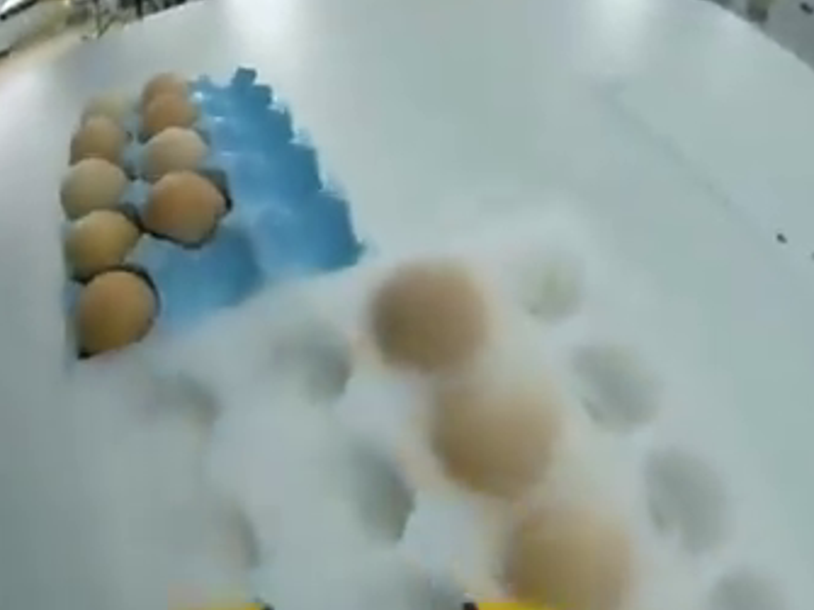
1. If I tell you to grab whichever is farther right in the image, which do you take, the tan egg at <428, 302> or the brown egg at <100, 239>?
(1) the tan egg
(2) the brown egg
(1) the tan egg
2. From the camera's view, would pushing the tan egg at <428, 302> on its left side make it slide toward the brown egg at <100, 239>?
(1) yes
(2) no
(2) no
